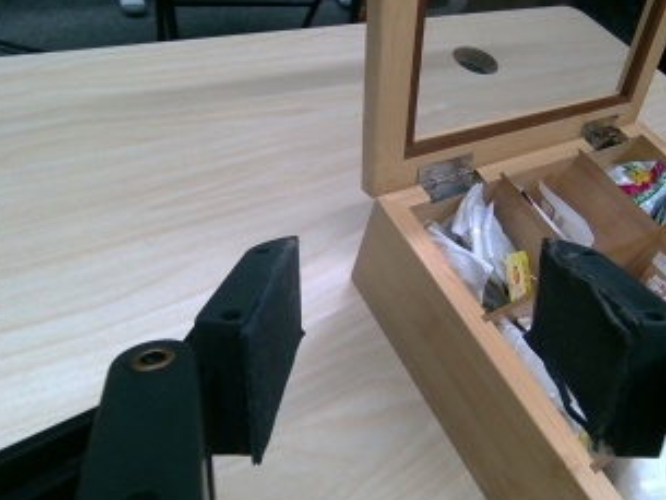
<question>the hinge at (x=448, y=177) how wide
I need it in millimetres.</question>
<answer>Just about 19 millimetres.</answer>
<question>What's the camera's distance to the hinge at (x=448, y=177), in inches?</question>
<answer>It's about 10.2 inches away.</answer>
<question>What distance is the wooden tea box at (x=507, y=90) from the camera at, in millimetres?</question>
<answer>Roughly 268 millimetres from the viewpoint.</answer>
